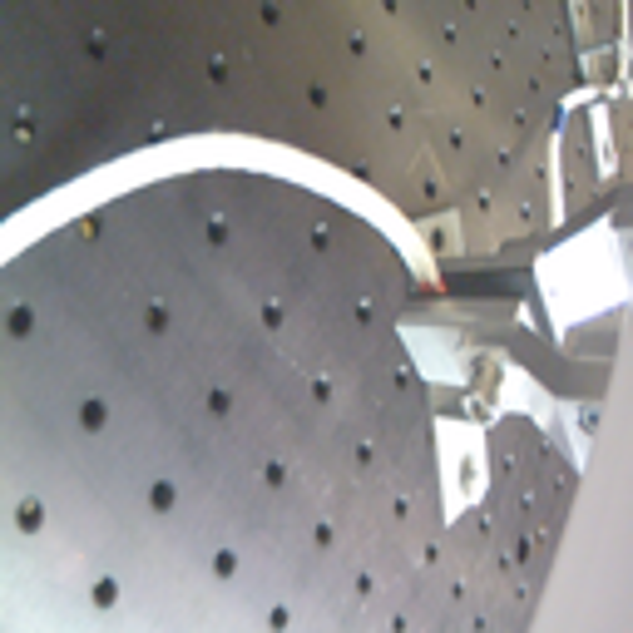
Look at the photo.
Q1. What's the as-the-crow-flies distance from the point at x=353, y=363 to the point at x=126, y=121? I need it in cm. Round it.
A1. 9 centimetres

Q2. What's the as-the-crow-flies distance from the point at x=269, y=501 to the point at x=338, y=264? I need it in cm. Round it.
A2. 6 centimetres

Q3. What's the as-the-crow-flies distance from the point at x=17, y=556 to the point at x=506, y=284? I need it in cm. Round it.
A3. 13 centimetres

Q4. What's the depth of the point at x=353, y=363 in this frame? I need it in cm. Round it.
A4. 17 centimetres

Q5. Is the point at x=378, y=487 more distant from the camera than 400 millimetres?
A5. nope

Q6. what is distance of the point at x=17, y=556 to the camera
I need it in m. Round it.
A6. 0.11 metres

